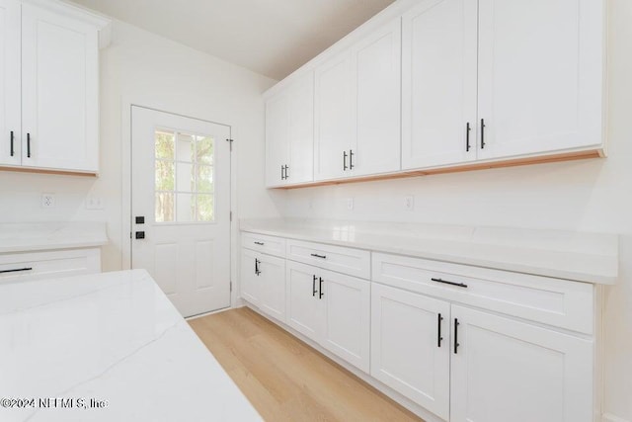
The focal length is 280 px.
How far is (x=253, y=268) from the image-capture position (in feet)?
9.52

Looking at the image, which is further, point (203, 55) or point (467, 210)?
point (203, 55)

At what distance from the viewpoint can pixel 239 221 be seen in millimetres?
3152

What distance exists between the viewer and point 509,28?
4.66ft

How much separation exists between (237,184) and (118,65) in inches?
57.4

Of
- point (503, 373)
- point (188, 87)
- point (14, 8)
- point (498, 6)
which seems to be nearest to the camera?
point (503, 373)

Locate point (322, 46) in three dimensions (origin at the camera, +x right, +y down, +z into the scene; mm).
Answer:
(65, -1653, 2820)

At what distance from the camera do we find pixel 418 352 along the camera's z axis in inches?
58.7

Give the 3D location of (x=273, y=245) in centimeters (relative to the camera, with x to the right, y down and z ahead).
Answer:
(-40, 32, 261)

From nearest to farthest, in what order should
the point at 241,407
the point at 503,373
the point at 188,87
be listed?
the point at 241,407
the point at 503,373
the point at 188,87

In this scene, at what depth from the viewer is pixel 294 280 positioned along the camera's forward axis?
92.3 inches

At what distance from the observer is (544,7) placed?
4.31 feet

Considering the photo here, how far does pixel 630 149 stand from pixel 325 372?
2.12 meters

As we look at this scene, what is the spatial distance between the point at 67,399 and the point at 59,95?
2.38 m

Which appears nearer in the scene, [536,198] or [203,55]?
[536,198]

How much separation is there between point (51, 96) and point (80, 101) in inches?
5.9

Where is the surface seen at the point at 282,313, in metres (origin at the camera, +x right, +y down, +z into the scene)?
(-0.29, 0.91, 2.47)

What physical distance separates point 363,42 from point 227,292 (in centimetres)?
272

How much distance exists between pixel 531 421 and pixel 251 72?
11.9 ft

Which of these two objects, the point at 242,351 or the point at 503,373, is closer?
the point at 503,373

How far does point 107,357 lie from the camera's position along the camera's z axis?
0.49m

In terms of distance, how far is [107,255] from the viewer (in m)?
2.38

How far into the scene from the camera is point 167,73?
2.71 metres
